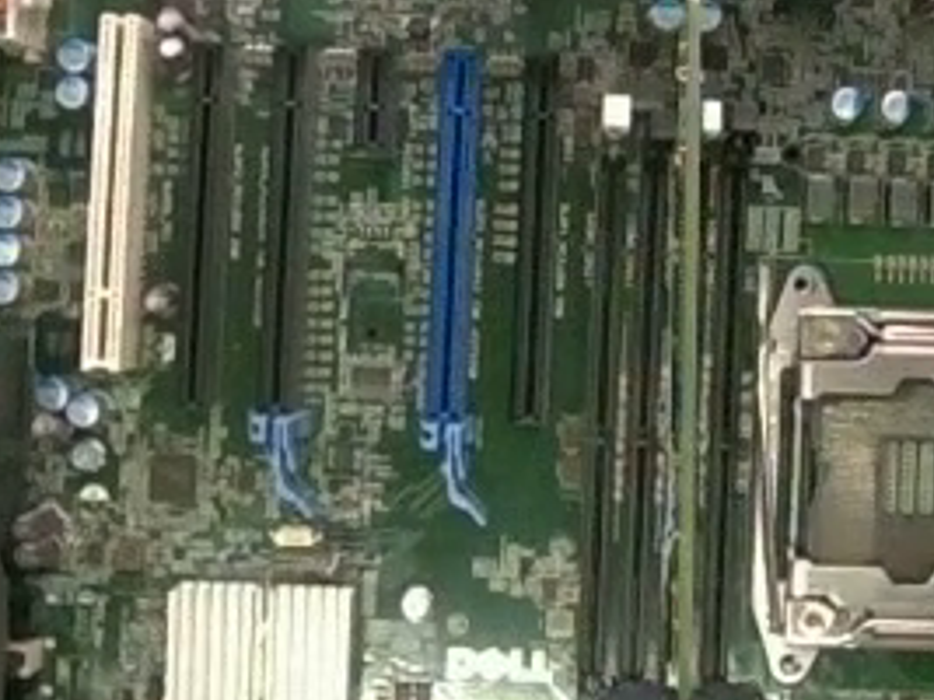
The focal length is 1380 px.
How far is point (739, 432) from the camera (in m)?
0.342
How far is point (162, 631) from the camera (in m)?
0.338
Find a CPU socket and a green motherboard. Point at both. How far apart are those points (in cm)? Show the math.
CPU socket: pixel (914, 530), depth ≈ 34.2 cm
Green motherboard: pixel (425, 477), depth ≈ 34.1 cm
Offset in the image plane ≈ 12.2 cm
Depth offset = 34.2 − 34.1 = 0.1 cm
Distance = √(offset in the image plane² + depth offset²) = √(12.2² + 0.1²) = 12.2 cm
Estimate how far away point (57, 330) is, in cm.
33.7
